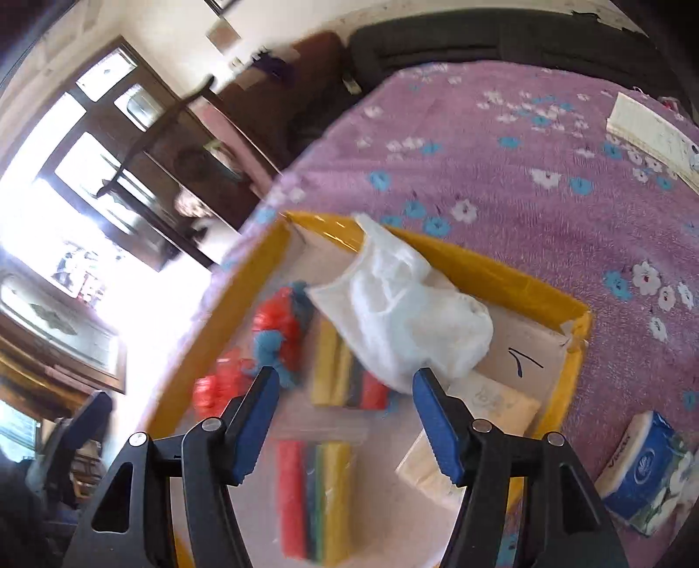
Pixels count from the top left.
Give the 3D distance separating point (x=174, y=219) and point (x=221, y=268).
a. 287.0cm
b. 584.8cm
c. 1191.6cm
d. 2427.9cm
a
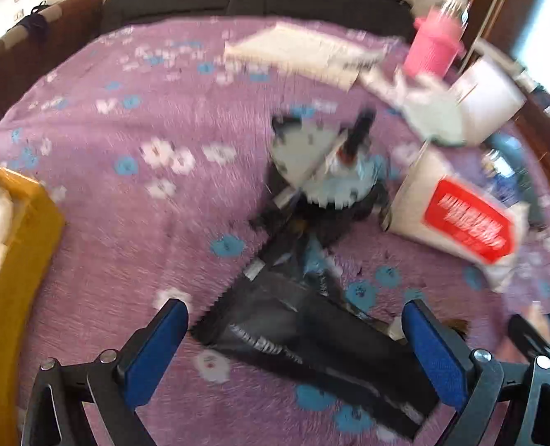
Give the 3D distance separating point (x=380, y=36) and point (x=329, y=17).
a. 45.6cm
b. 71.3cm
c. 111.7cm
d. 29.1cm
d
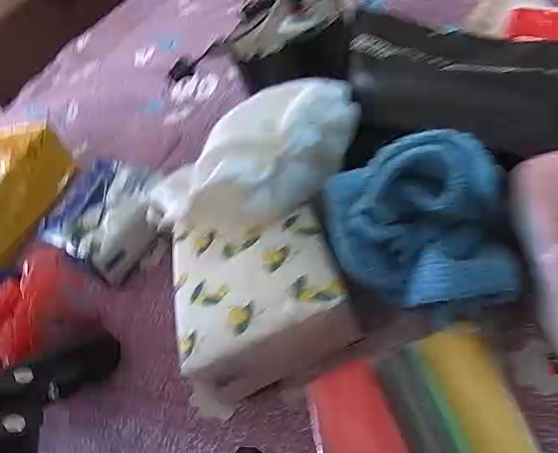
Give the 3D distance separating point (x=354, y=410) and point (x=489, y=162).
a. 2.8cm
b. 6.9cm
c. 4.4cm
b
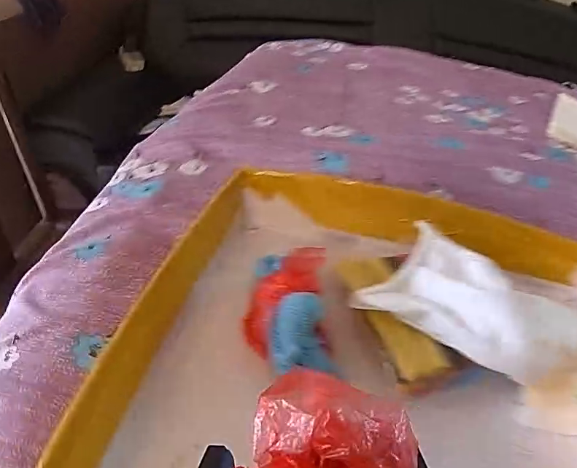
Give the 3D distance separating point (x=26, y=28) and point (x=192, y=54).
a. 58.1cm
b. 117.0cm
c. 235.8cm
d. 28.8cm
a
